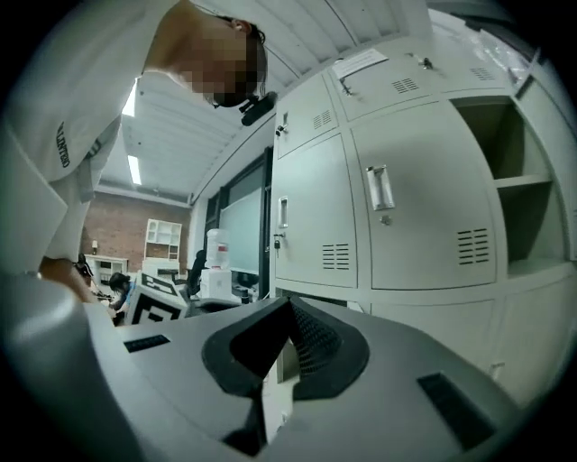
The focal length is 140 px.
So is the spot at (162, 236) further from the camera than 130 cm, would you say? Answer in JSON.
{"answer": true}

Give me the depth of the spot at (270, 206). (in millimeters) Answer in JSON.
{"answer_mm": 1637}

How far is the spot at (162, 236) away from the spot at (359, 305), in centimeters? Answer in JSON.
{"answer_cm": 472.5}

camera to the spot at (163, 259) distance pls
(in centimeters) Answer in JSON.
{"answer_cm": 302.2}

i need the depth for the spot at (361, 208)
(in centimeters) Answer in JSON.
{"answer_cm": 27.8}

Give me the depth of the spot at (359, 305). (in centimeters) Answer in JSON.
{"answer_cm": 25.4}

